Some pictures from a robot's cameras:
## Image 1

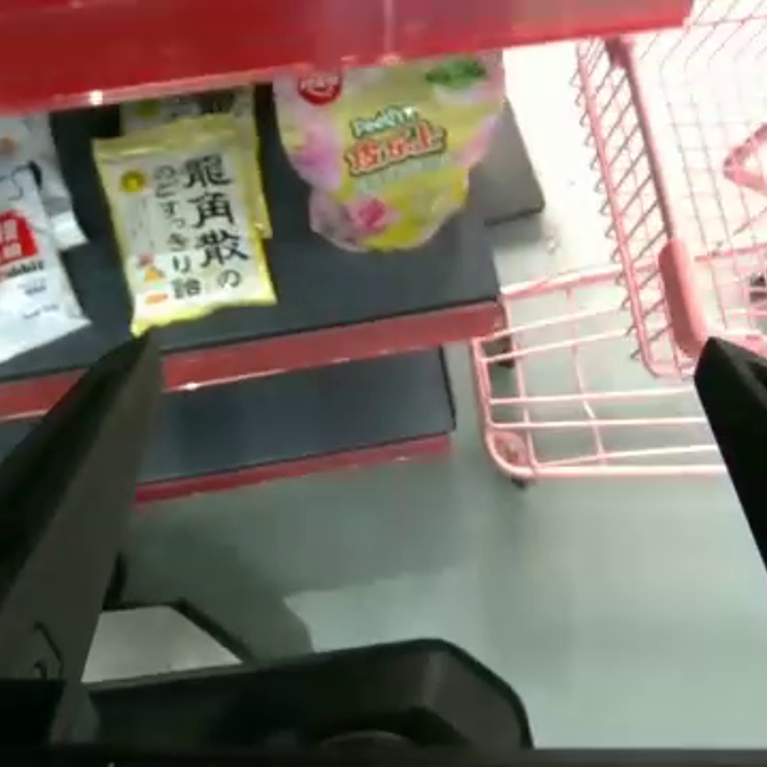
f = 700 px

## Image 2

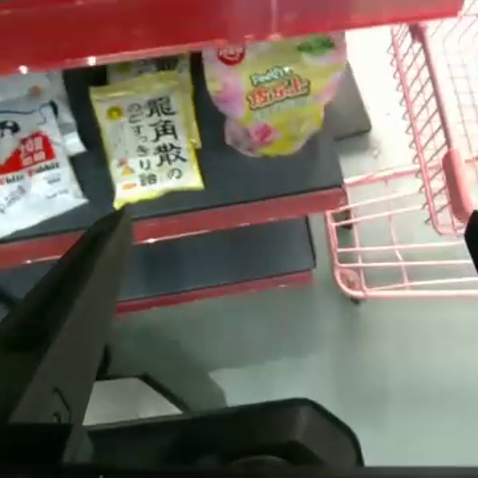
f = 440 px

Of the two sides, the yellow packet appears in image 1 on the left.
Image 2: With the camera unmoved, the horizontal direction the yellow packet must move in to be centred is right.
